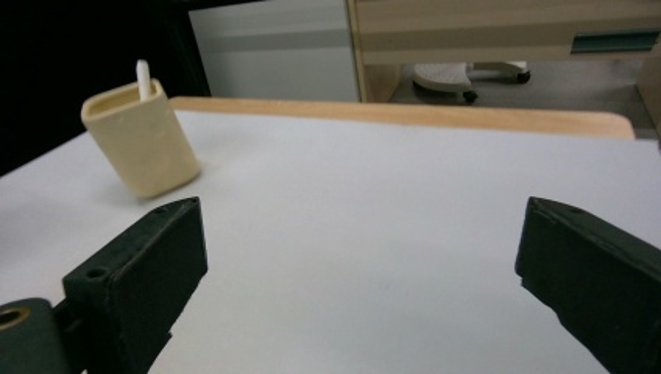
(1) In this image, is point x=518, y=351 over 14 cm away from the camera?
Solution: Yes.
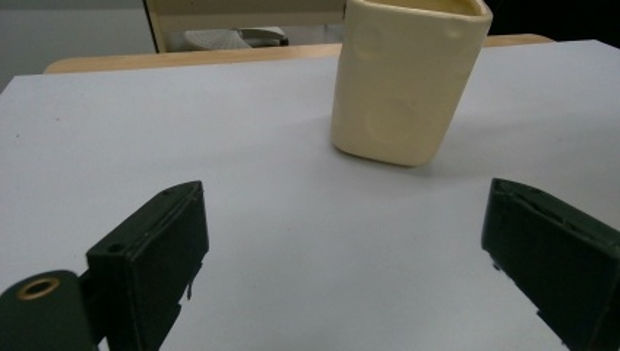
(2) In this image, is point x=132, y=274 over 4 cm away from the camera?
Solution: Yes.
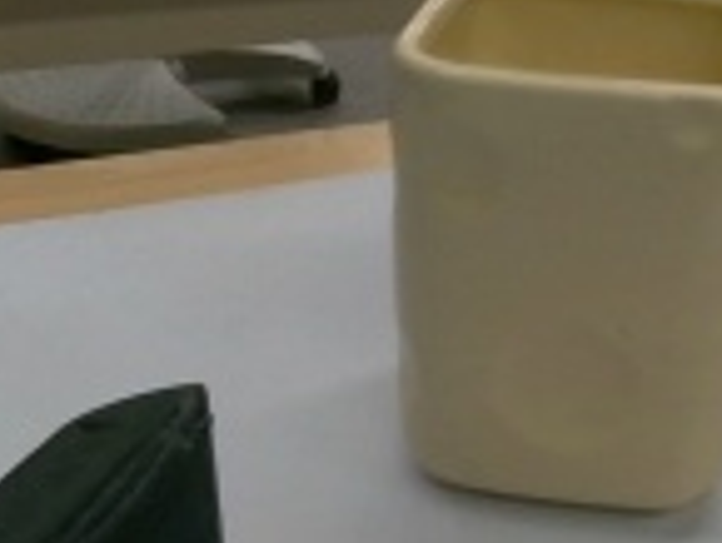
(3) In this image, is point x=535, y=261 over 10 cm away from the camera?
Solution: Yes.
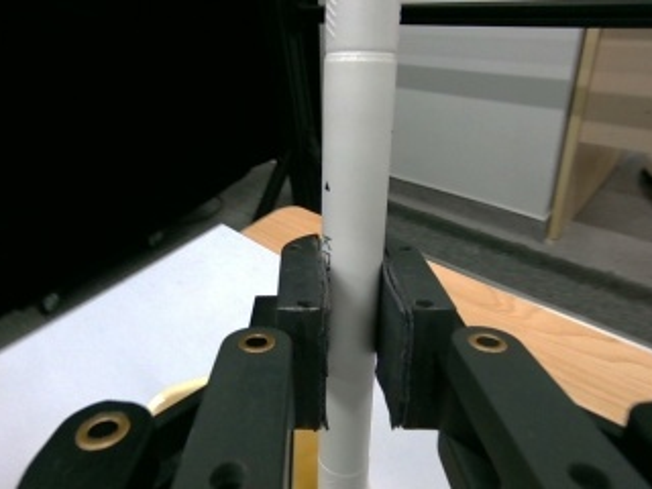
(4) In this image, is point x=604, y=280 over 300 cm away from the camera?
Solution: No.
